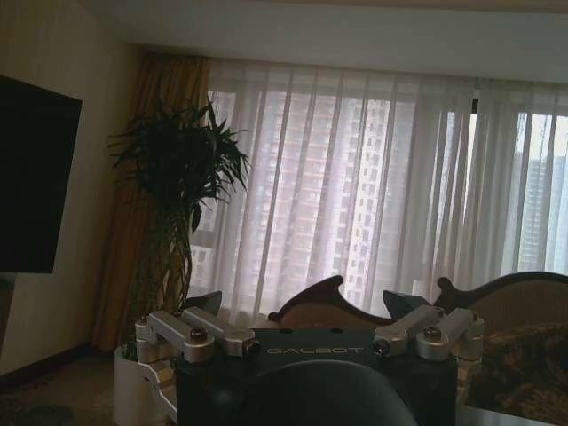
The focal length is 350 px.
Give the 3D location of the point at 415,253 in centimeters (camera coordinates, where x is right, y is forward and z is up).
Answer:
(91.6, 244.7, -25.5)

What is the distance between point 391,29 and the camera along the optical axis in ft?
6.259

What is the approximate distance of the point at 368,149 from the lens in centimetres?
254.5

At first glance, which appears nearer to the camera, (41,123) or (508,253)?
(41,123)

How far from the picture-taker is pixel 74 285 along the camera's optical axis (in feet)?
7.790

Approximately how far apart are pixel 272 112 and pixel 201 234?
1.082 metres

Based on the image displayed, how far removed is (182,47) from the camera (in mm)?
2486

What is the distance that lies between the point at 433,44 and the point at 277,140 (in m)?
1.192

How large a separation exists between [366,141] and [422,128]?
15.99 inches

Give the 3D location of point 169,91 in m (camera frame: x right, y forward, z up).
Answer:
(-0.865, 2.622, 0.941)

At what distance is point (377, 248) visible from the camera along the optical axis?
2.482 meters

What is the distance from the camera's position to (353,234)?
2.511m

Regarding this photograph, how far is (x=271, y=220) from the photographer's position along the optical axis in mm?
2601

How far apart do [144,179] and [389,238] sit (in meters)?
1.648

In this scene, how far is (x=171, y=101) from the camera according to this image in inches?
102.98

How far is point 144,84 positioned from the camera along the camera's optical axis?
2659 millimetres

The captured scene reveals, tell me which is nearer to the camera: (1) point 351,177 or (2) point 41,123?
(2) point 41,123

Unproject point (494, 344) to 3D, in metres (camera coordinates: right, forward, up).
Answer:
(0.946, 1.565, -0.577)

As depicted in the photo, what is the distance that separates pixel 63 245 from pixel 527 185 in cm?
312.7

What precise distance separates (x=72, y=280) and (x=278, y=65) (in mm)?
2141

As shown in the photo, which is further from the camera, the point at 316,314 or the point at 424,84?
the point at 424,84
